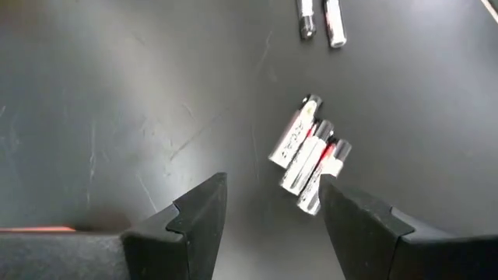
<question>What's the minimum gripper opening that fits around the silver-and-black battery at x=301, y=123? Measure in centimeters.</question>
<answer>1.5</answer>
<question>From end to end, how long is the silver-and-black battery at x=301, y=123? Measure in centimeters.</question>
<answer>5.7</answer>
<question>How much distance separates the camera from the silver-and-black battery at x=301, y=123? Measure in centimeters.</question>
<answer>17.9</answer>
